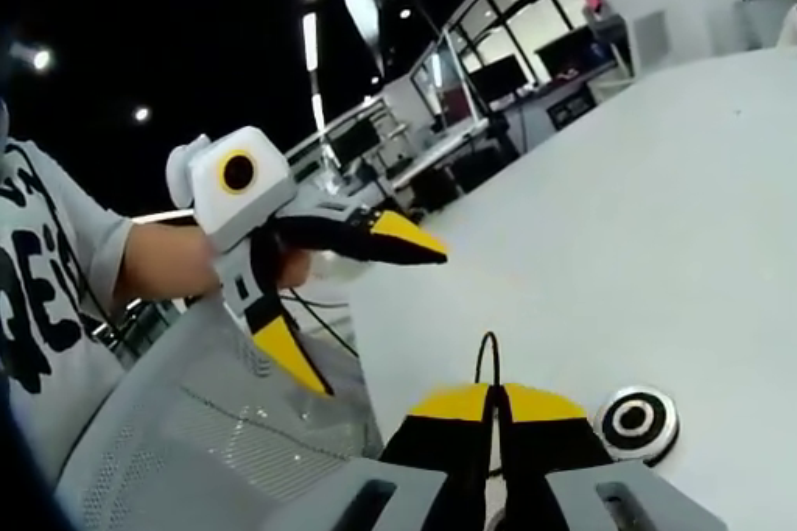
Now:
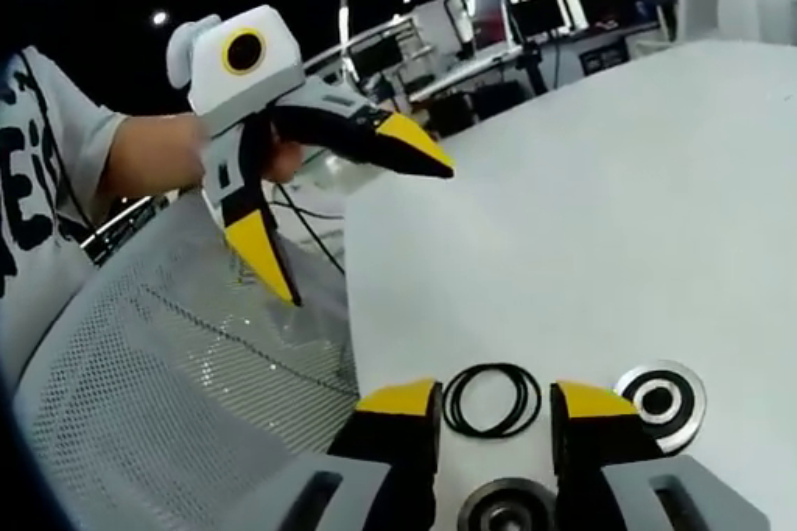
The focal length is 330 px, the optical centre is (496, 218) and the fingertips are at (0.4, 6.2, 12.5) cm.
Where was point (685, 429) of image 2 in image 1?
[658, 441]
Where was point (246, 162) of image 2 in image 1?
[260, 273]
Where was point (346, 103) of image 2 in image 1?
[339, 208]
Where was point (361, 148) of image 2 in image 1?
[361, 248]
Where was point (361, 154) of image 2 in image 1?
[362, 254]
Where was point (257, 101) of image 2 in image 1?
[258, 216]
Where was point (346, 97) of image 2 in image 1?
[338, 202]
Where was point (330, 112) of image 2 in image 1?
[327, 219]
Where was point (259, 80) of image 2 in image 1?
[256, 196]
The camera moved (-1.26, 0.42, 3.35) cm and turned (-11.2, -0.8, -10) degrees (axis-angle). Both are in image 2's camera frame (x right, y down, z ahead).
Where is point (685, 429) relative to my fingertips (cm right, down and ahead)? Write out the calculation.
Match in image 1: (658, 441)
Lens distortion: too large to triangulate
Estimated depth ~ 8.9 cm
Right of the camera ~ 7.1 cm
Down from the camera ~ 7.9 cm
From the fingertips = (right, down, depth) - fingertips = (7.1, 7.9, 8.9) - (0.4, 6.2, 12.5) = (6.7, 1.7, -3.6) cm
Between the fingers? no
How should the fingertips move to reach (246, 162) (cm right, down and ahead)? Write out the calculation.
Match in image 1: (260, 273)
Lens distortion: too large to triangulate
Estimated depth ~ 13.7 cm
Right of the camera ~ -13.3 cm
Down from the camera ~ -3.0 cm
From the fingertips = (right, down, depth) - fingertips = (-13.3, -3.0, 13.7) - (0.4, 6.2, 12.5) = (-13.7, -9.2, 1.2) cm
Between the fingers? no
